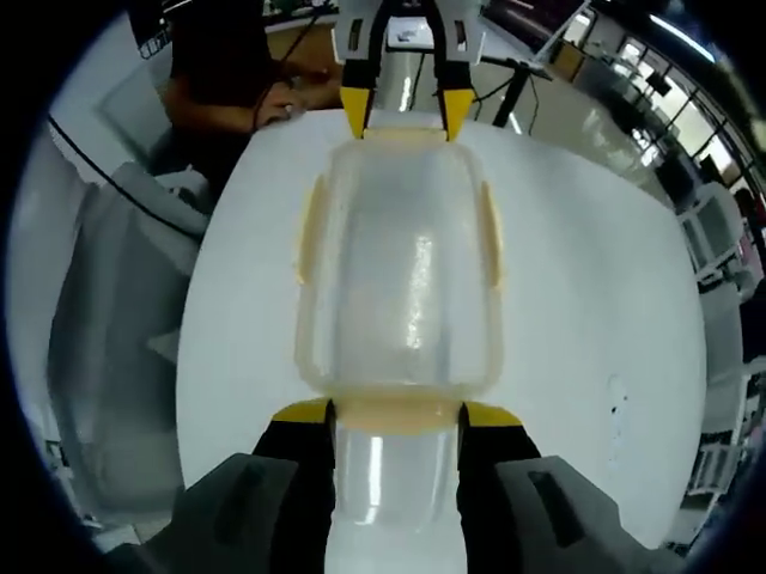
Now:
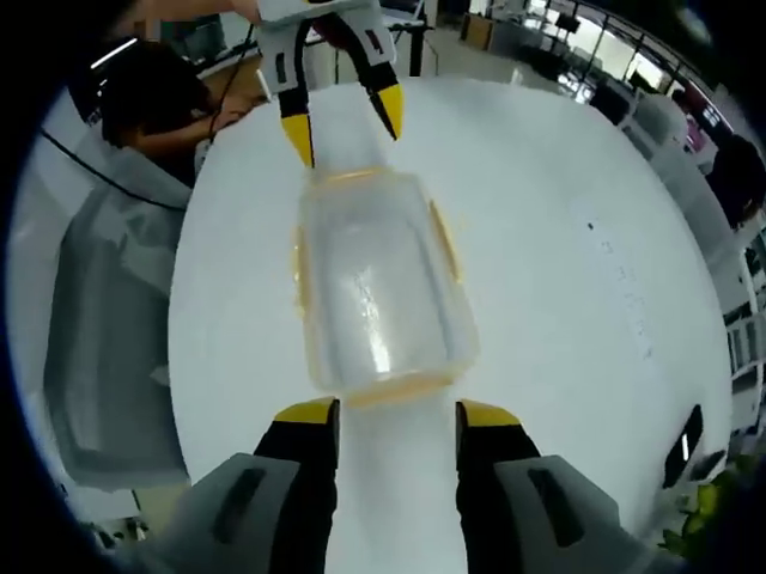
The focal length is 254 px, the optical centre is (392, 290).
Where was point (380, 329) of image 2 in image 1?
[380, 491]
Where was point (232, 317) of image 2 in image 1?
[243, 430]
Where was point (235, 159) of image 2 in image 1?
[264, 196]
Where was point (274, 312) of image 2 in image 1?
hidden
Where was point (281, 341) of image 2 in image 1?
hidden
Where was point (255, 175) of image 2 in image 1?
[283, 243]
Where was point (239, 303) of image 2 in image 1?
[251, 420]
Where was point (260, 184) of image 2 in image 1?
[286, 265]
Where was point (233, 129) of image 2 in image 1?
[274, 136]
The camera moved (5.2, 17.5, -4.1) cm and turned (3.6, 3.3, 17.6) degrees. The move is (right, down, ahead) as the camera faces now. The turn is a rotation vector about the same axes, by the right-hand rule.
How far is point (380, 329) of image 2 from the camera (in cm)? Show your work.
Same point in image 1: (380, 491)
Lens distortion: too large to triangulate
Depth ≈ 22.6 cm
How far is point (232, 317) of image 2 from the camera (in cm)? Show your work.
Same point in image 1: (243, 430)
Lens distortion: too large to triangulate
Depth ≈ 22.7 cm
